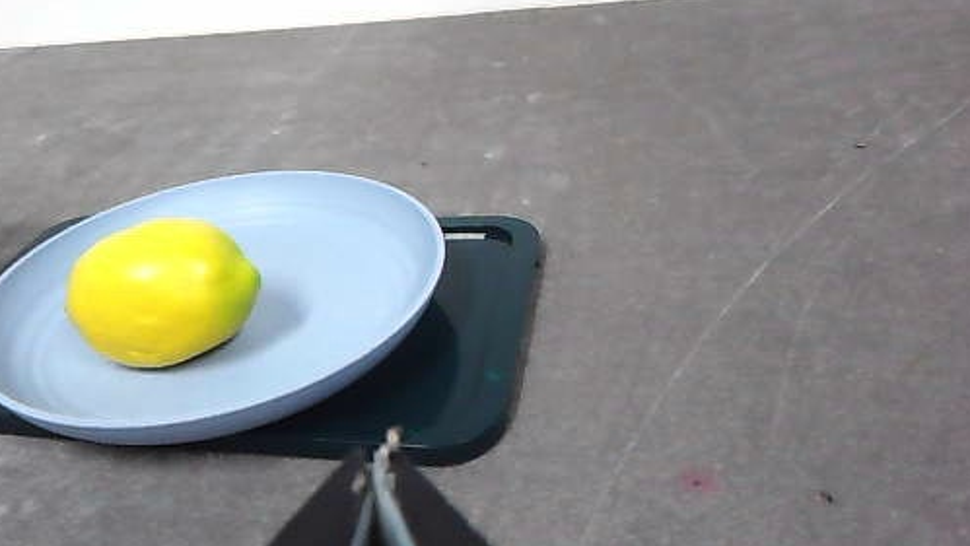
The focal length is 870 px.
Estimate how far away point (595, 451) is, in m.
0.299
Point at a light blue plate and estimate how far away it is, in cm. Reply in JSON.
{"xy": [348, 255], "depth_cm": 40.6}
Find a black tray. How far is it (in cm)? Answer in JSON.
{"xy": [448, 383], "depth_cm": 33.1}
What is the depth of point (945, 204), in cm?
39.1
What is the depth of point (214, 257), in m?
0.338
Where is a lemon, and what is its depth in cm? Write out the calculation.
Pixel: (162, 290)
Opposite edges: (81, 331), (242, 250)
Size in pixels = √((242 − 81)² + (331 − 250)²) = 180 px
True size ≈ 7.1 cm
Distance from the camera = focal length × true size ÷ size in pixels = 870 × 7.1 ÷ 180 = 34.3 cm
